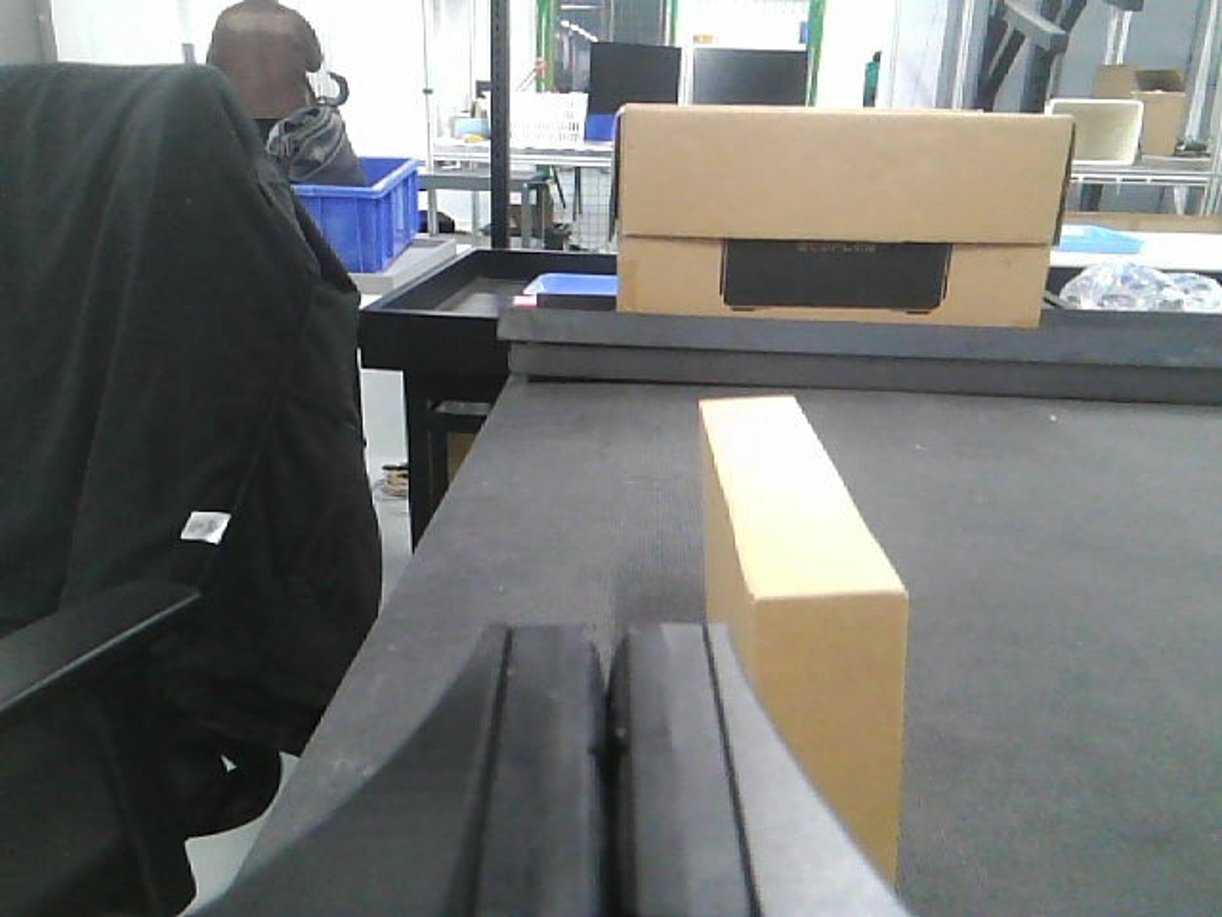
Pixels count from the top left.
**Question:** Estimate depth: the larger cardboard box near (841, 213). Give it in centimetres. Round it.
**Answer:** 100 centimetres

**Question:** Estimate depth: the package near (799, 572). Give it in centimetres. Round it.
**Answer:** 34 centimetres

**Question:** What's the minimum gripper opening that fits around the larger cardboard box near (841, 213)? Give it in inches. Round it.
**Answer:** 9 inches

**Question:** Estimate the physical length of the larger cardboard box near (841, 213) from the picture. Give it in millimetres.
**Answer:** 469 millimetres

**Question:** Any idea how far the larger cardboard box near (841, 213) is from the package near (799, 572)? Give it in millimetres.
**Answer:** 745 millimetres

